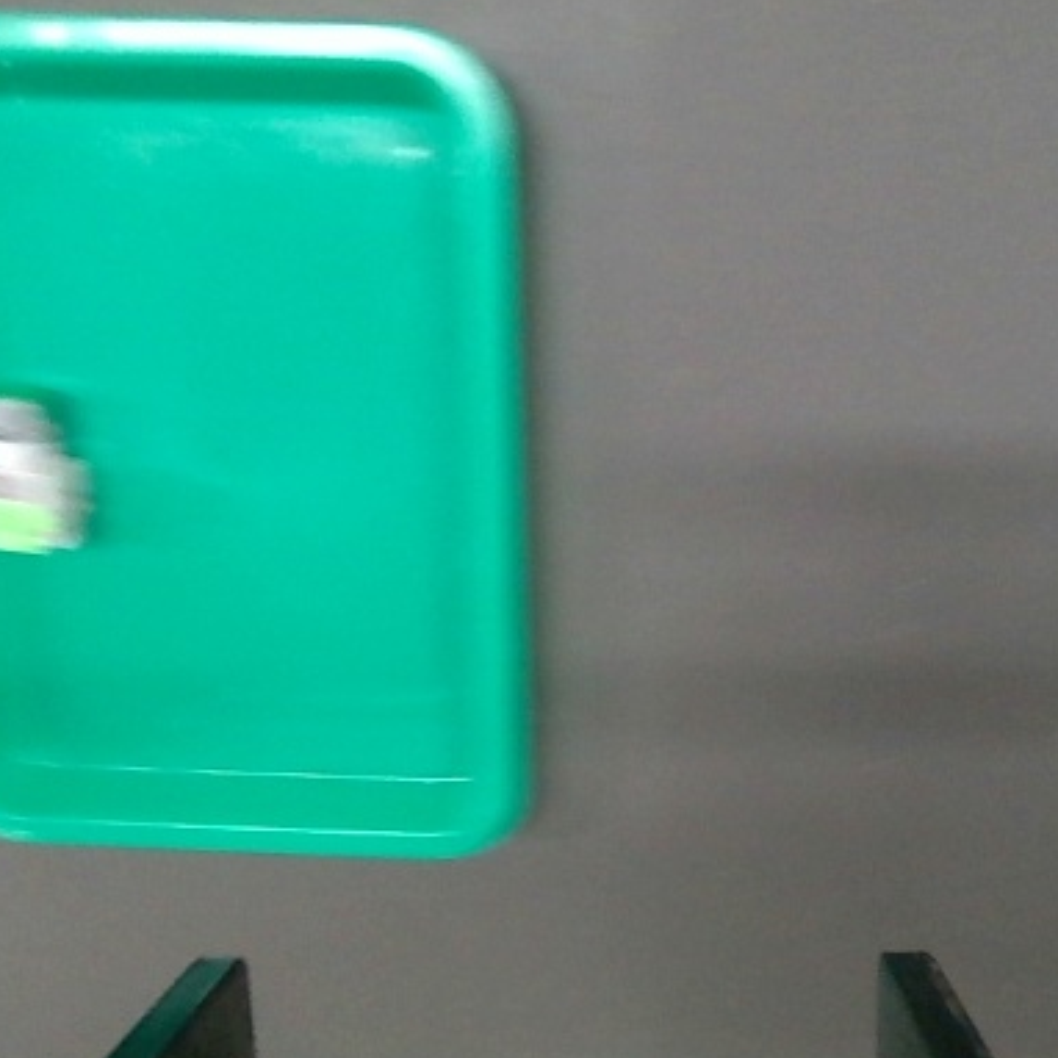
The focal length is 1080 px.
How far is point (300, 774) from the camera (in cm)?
49.7
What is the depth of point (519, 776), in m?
0.476
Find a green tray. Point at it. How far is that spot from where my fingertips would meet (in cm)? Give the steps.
Where the fingertips would meet: pixel (569, 1027), depth ~ 16.4 cm
Green tray: pixel (383, 361), depth ~ 42.7 cm
Forward = object depth - fingertip depth = 42.7 - 16.4 = 26.3 cm
Right of the fingertips ~ -9.1 cm
Down from the fingertips ~ -16.6 cm
Total distance = sqrt(forward**2 + right**2 + down**2) = sqrt(26.3**2 + (-9.1)**2 + (-16.6)**2) = 32.4 cm
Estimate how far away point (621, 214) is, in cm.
40.5
